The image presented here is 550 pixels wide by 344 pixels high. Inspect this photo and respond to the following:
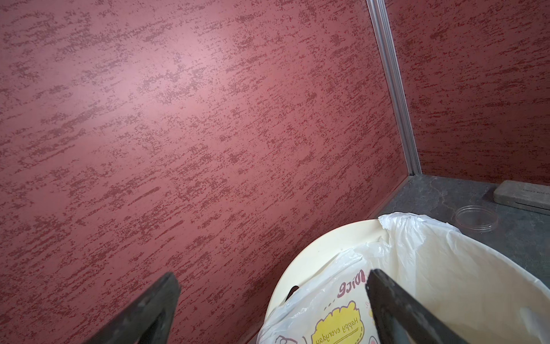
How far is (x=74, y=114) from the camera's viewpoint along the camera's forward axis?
0.34 meters

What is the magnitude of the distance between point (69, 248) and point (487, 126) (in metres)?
1.07

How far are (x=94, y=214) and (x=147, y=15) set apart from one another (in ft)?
1.22

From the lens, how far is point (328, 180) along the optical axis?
622mm

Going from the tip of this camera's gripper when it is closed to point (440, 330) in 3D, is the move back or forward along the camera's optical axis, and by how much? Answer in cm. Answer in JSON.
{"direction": "back", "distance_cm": 3.5}

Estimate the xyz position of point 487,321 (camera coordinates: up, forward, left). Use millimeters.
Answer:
(-159, 217, -242)

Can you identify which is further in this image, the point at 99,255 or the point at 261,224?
the point at 261,224

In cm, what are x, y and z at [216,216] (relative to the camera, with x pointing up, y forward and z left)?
(-10.5, 47.1, 13.7)

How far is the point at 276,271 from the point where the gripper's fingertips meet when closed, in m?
0.53

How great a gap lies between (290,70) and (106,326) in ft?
1.83

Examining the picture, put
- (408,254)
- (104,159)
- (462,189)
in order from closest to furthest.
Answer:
(408,254) < (104,159) < (462,189)

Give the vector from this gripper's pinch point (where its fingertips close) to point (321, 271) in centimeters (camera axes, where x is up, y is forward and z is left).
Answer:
(-9.6, 20.5, -7.5)

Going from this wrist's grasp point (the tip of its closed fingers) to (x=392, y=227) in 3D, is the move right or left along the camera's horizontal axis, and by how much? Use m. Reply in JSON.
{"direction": "right", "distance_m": 0.169}

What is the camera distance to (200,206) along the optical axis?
1.478ft

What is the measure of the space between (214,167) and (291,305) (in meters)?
0.31

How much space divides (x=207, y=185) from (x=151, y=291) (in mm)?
389

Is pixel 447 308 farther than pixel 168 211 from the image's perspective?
No

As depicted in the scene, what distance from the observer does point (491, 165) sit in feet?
2.02

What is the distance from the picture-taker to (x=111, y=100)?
0.36 metres

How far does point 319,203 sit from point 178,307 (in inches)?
17.88

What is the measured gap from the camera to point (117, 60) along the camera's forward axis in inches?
13.99

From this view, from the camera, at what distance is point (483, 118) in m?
0.57

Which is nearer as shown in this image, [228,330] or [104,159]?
[104,159]

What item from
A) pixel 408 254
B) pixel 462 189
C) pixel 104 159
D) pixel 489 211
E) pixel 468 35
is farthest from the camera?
pixel 462 189

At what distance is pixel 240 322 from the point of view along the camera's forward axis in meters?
0.54

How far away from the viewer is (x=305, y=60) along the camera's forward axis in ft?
1.77

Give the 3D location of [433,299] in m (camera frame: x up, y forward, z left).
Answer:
(-0.177, 0.283, -0.236)
